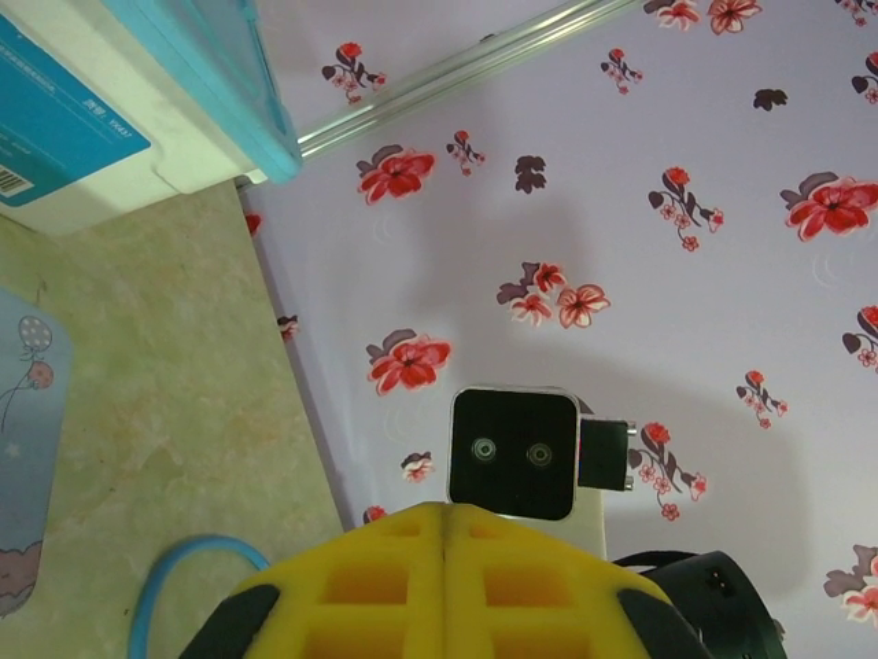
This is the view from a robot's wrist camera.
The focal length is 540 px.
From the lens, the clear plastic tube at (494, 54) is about 0.76 metres away.
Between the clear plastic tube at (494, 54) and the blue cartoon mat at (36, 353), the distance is 0.71 metres.
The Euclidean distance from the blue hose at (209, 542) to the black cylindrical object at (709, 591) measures 0.33 metres.
